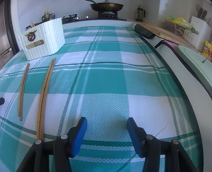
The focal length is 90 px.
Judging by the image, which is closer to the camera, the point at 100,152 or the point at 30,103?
the point at 100,152

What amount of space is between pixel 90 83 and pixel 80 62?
8.6 cm

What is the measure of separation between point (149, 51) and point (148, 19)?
785mm

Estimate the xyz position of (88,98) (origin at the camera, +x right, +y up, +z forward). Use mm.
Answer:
(-28, -20, 147)

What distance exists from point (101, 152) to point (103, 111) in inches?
2.32

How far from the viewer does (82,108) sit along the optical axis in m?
0.135

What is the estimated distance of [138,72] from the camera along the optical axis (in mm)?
194

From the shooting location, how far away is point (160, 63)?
0.224 metres

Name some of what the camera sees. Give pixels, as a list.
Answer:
- single stick (22, 89)

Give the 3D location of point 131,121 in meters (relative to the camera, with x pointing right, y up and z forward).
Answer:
(0.031, -0.042, 0.102)

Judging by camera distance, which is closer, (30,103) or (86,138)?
(86,138)

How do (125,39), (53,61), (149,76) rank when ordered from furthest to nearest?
(125,39), (53,61), (149,76)

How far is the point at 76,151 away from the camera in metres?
0.063

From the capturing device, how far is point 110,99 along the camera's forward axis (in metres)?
0.145

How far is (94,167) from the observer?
76mm

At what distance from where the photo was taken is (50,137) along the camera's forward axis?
0.098 metres

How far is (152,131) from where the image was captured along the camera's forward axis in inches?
4.14

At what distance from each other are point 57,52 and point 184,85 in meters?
0.377
